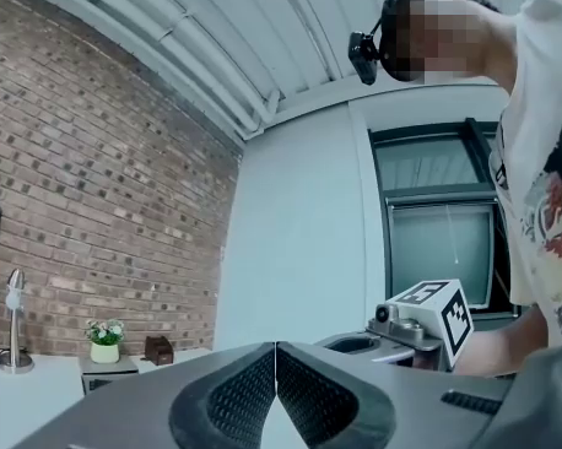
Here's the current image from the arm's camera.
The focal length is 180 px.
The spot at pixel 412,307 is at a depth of 0.154 m.
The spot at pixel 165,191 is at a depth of 1.077 m.
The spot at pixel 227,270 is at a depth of 1.376 m.
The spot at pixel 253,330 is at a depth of 1.087 m.
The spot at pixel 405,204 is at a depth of 1.220 m.
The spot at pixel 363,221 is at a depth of 1.026 m.
